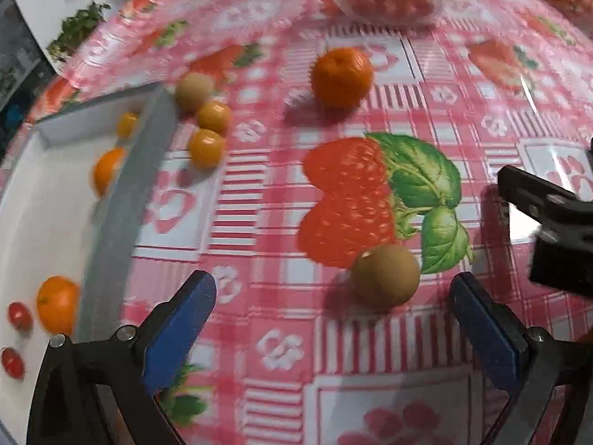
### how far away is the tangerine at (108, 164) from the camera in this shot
approx. 12.6 cm

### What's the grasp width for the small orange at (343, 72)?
approx. 3.8 cm

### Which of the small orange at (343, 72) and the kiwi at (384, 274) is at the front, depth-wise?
the kiwi

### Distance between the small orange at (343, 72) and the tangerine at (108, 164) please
approx. 14.9 cm

